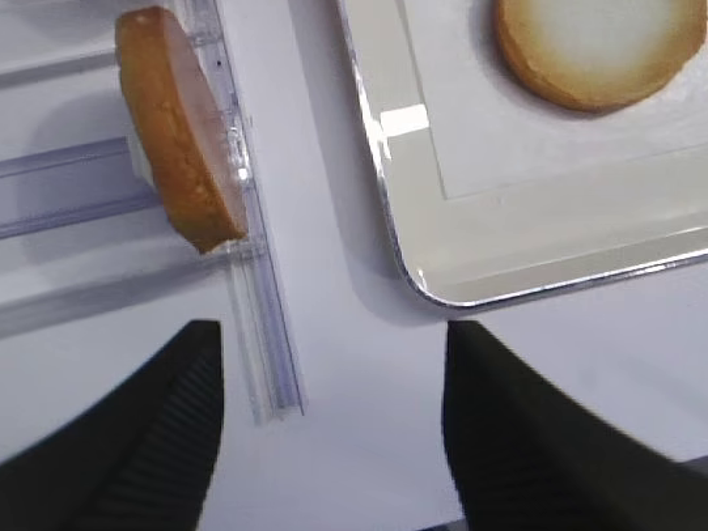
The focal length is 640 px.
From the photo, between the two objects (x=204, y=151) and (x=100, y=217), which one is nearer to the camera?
(x=204, y=151)

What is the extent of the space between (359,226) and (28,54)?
177mm

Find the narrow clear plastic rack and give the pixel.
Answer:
(267,353)

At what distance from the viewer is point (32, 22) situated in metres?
0.294

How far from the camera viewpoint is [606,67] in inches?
11.62

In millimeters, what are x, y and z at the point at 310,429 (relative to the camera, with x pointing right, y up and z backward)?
(-20, -77, -308)

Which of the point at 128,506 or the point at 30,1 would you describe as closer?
the point at 128,506

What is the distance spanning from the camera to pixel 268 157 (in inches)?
11.97

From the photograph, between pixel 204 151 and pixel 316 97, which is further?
pixel 316 97

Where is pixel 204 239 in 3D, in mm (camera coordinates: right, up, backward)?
(-54, 9, -232)

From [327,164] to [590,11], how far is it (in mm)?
140

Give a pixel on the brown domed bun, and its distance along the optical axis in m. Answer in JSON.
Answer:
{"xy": [181, 151], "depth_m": 0.202}

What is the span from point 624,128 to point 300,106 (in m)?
0.158

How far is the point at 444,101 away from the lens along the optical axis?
1.007 ft

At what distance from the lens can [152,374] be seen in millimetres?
94

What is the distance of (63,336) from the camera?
0.299 metres

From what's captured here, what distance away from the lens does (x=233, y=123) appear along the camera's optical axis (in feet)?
0.980

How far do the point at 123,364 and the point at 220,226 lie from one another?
0.373ft

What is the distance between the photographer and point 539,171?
1.022ft
